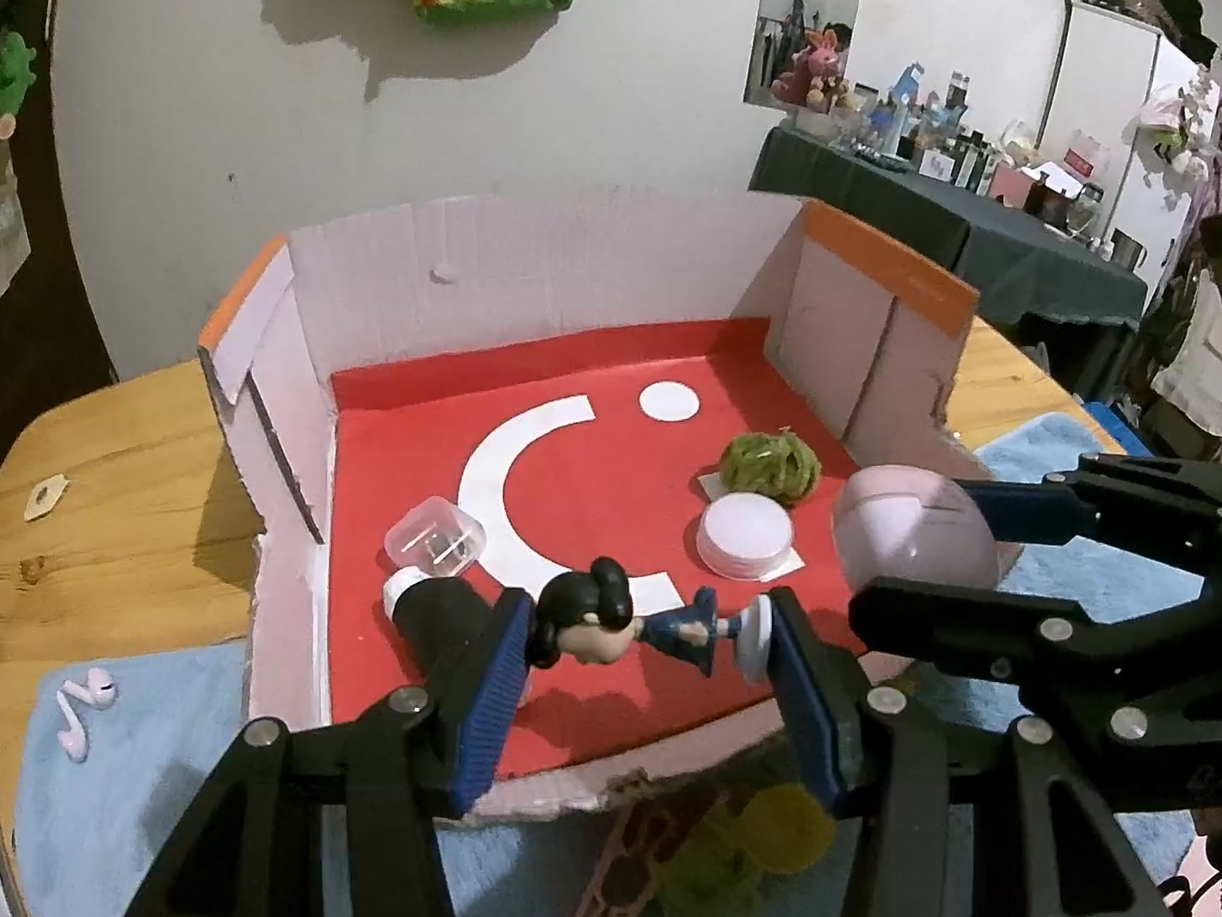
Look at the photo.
Tell me the width of the green pom @ (781,467) in the real world. approximately 28 mm
How far is the green pom @ (781,467) from me, looking through this camera? approximately 224 mm
longest dimension the green pom @ (781,467) approximately 45 mm
